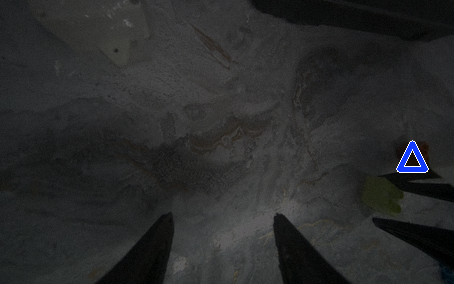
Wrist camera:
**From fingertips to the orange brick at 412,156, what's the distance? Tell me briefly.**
0.273 m in a straight line.

